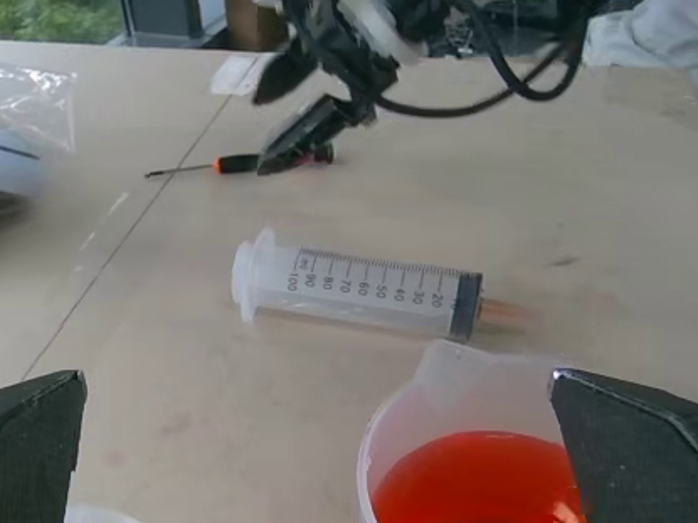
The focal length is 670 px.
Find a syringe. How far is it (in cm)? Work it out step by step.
Position in the image: (423, 298)
Endpoints: (232, 273), (480, 295)
Apparent size = sqrt((480 - 232)**2 + (295 - 273)**2) = 249 px
Actual size ~ 13.4 cm
Depth = focal length * actual size / apparent size = 670 * 13.4 / 249 = 36.1 cm
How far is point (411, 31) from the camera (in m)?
0.337
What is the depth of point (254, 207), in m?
0.465
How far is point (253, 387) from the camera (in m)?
0.344
